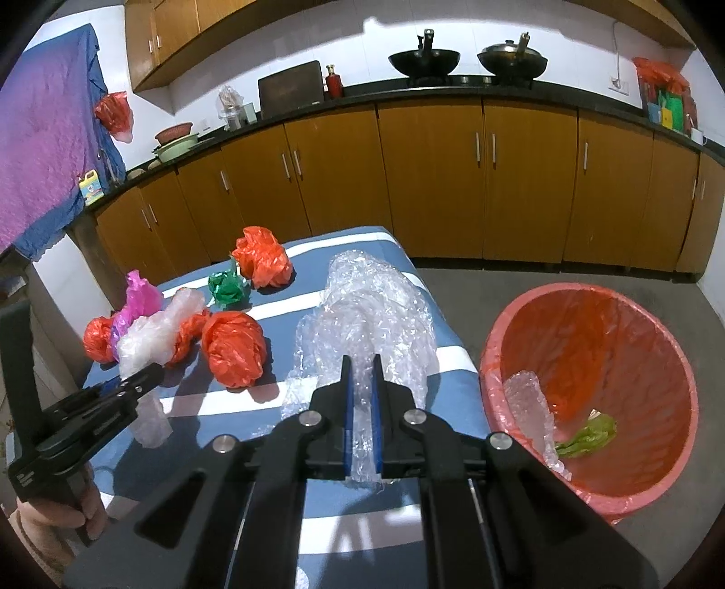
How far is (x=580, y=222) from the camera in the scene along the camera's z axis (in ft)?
2.72

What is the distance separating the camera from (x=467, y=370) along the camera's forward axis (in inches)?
8.91

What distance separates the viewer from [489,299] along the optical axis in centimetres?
99.1

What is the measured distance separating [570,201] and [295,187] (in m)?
1.13

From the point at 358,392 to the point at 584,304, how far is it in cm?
32.7

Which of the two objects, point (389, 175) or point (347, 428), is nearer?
point (347, 428)

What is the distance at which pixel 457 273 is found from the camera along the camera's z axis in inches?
45.18

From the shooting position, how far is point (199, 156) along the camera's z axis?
110.6 centimetres

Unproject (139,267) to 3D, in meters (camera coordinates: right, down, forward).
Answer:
(-1.108, -0.143, 1.062)

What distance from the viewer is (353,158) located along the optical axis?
0.97 meters

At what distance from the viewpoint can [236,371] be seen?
0.682 ft

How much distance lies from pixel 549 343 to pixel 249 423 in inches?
14.58

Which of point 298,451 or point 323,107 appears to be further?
point 323,107

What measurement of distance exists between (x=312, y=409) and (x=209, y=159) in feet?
4.73

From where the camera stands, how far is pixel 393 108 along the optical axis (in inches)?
31.87

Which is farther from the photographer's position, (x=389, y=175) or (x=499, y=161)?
(x=389, y=175)

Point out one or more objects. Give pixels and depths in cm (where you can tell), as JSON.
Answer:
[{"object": "green scrap", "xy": [589, 435]}, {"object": "white bag", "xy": [154, 331], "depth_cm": 18.9}, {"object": "red basin", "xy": [512, 317], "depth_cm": 25.3}, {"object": "bubble wrap", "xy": [363, 317]}]

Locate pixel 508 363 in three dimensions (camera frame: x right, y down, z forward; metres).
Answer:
(0.164, 0.075, 0.273)
